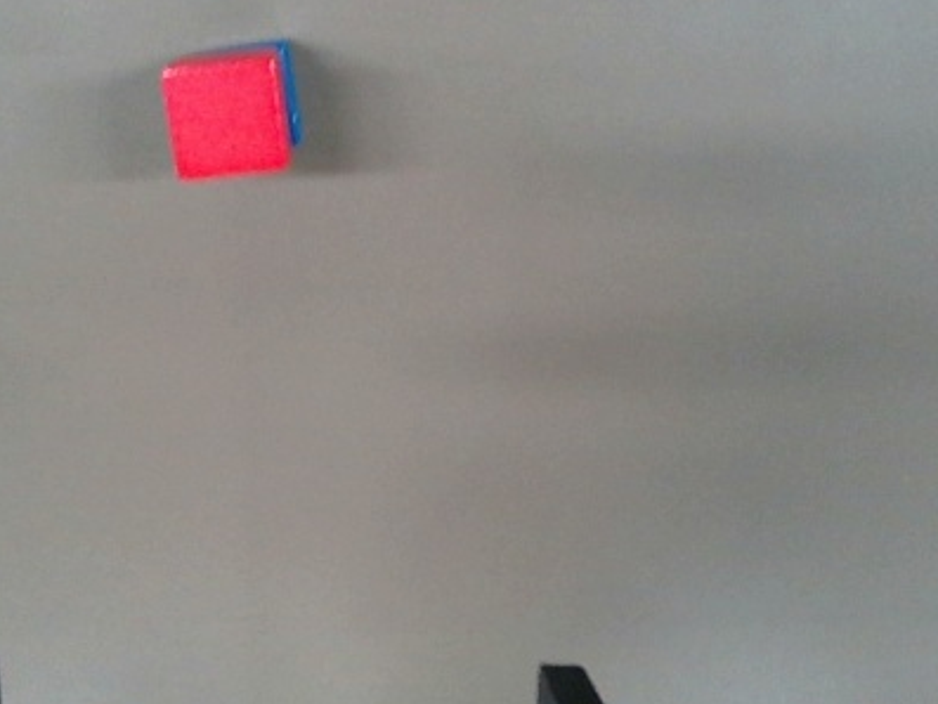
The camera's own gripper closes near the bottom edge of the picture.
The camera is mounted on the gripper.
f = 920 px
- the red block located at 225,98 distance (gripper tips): 29.3 cm
